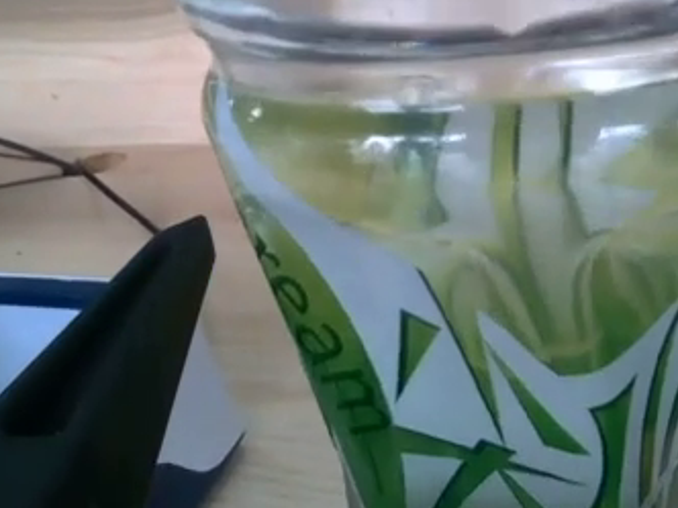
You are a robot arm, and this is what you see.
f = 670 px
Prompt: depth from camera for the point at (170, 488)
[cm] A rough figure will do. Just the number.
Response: 21

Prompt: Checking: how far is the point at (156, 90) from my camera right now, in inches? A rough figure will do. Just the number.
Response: 21

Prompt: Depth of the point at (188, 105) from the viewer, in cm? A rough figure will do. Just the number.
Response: 54

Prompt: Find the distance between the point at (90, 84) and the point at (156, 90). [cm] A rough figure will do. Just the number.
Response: 6

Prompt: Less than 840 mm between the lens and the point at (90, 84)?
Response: yes

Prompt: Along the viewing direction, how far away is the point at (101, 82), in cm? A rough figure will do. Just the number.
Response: 56

